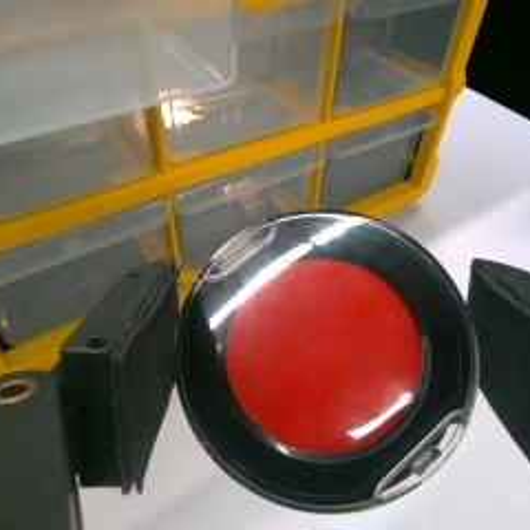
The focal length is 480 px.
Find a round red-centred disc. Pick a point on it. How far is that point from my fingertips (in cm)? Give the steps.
Where the fingertips would meet: at (312, 297), depth ≈ 11.4 cm
Round red-centred disc: at (321, 338), depth ≈ 8.4 cm
Forward = object depth − fingertip depth = 8.4 − 11.4 = -3.0 cm
Right of the fingertips ≈ -0.1 cm
Down from the fingertips ≈ 0.5 cm
Total distance = √(forward² + right² + down²) = √((-3.0)² + (-0.1)² + 0.5²) = 3.0 cm
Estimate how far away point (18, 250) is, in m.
0.25
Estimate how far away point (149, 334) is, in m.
0.08
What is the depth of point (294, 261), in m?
0.09
